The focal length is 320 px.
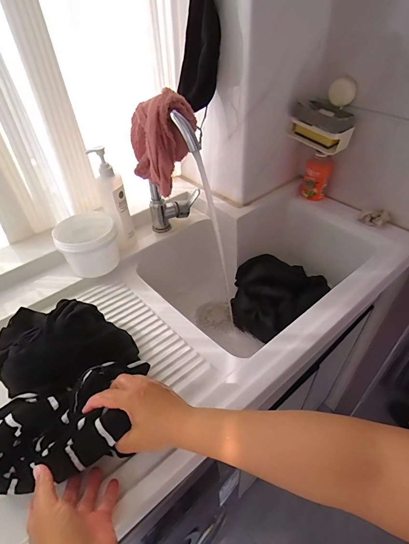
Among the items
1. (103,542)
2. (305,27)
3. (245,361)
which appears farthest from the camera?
(305,27)

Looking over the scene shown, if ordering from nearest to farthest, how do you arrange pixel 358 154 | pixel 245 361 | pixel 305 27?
pixel 245 361, pixel 305 27, pixel 358 154

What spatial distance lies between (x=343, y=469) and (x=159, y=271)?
59.6 centimetres

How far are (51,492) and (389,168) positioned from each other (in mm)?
843

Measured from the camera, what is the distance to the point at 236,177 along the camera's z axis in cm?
80.1

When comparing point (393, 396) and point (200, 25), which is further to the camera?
point (393, 396)

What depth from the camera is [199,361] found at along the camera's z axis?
0.55 meters

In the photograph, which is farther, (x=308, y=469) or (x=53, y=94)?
(x=53, y=94)

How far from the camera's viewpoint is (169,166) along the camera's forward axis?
637 mm

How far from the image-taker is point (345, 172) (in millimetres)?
824

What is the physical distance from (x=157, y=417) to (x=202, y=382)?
5.83 inches

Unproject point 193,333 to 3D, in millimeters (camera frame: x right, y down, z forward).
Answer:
(-21, 115, 604)

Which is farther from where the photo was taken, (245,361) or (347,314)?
(347,314)

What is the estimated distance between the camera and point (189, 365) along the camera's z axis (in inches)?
21.41

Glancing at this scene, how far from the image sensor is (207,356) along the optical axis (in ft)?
1.83

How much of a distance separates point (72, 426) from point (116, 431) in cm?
5.5

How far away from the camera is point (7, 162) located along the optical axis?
666 millimetres

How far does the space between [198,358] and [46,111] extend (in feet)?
1.91

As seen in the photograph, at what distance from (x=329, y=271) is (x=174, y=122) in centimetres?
54.0

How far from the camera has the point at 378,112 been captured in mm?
636

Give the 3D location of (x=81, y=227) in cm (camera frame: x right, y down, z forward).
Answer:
(-27.8, -10.0, 73.0)

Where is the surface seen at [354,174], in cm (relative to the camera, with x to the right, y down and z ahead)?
(37.7, -24.6, 81.3)

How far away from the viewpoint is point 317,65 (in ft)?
2.46
